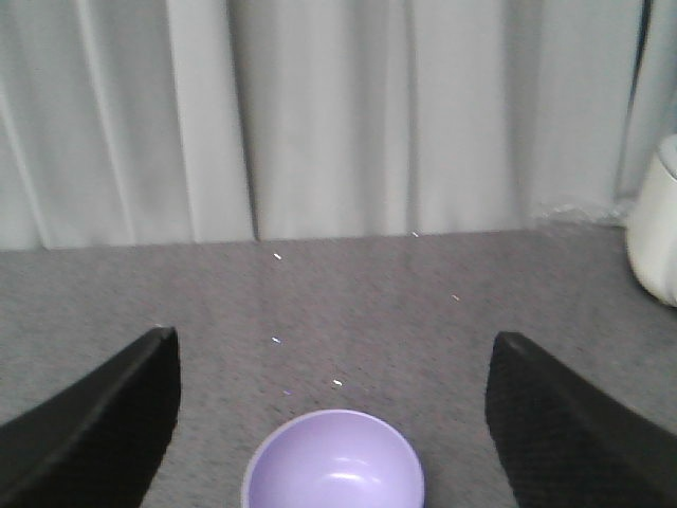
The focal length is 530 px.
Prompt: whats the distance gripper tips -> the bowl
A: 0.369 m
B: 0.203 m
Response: A

